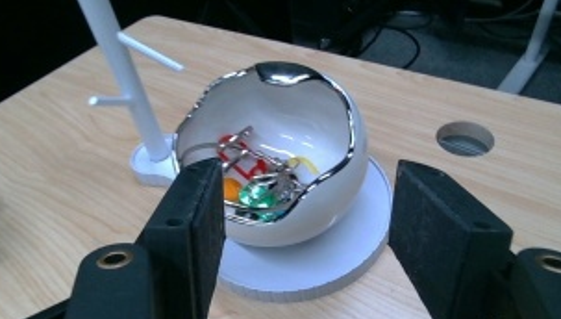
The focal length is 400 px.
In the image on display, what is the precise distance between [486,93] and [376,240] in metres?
0.23

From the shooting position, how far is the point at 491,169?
34.2cm

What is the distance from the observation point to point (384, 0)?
1.81 meters

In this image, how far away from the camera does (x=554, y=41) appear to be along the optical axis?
5.330 ft

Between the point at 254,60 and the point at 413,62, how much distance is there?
1292 millimetres

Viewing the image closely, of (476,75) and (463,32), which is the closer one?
(476,75)

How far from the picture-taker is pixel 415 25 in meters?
1.86

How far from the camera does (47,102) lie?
52.9 cm

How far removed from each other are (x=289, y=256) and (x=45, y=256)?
0.22m

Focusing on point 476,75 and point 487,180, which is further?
point 476,75

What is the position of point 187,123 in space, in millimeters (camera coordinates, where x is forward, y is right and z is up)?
(300, -69, 27)

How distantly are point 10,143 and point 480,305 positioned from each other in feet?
1.77

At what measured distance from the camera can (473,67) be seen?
157.4cm

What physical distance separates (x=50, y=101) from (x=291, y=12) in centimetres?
132.3

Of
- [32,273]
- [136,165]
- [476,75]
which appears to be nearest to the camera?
[32,273]

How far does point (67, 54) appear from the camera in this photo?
1.06m

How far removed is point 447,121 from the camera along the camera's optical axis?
393 millimetres

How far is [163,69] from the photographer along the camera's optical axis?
1.800 feet

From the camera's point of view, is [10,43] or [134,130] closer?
[134,130]

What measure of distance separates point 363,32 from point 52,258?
1.74 metres

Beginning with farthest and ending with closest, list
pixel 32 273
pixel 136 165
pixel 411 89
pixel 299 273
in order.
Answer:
1. pixel 411 89
2. pixel 136 165
3. pixel 32 273
4. pixel 299 273

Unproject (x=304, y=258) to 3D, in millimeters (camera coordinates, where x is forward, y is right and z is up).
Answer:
(287, 17, -71)

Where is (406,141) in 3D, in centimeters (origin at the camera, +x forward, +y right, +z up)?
(38.1, 11.8, 1.6)
